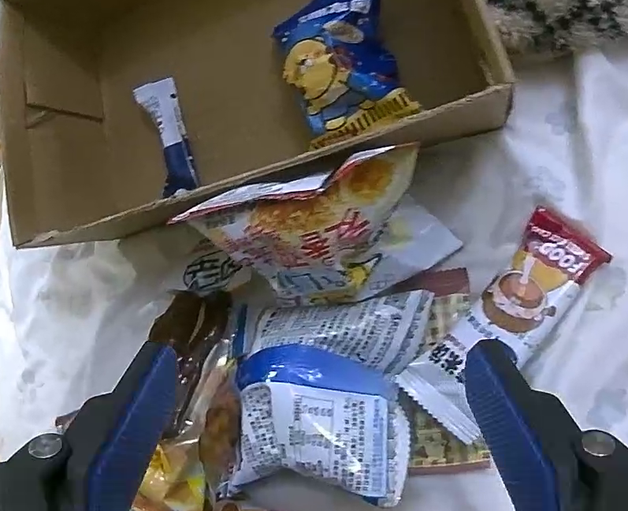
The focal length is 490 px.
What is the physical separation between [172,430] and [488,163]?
20.7 centimetres

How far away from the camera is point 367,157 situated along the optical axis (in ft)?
0.537

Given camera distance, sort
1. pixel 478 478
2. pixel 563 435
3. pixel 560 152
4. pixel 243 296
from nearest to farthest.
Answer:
1. pixel 563 435
2. pixel 478 478
3. pixel 560 152
4. pixel 243 296

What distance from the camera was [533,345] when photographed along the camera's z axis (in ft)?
0.615

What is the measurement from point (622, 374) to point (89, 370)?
32.6 centimetres

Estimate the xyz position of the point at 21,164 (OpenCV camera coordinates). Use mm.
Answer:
(-187, -55, 266)

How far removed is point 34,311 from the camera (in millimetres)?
358

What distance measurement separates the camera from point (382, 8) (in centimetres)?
26.5

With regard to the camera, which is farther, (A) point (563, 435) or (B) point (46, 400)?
(B) point (46, 400)

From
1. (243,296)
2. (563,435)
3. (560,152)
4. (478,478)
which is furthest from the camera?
(243,296)

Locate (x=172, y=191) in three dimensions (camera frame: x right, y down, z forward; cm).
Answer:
(-9.6, -4.3, 31.8)

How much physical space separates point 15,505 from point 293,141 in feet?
0.842

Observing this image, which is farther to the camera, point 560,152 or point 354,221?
point 560,152

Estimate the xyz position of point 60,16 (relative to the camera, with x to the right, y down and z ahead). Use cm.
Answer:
(-19.5, -17.7, 30.0)

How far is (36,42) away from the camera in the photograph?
0.285 m

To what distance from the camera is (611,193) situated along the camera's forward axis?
0.652ft

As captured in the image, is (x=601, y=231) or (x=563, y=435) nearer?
(x=563, y=435)

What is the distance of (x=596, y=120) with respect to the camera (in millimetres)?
206

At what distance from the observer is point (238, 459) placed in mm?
217

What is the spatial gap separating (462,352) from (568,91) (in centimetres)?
15.0

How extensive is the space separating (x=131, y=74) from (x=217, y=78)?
8.2 cm

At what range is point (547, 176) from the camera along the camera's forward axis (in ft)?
0.711

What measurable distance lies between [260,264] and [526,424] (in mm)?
135
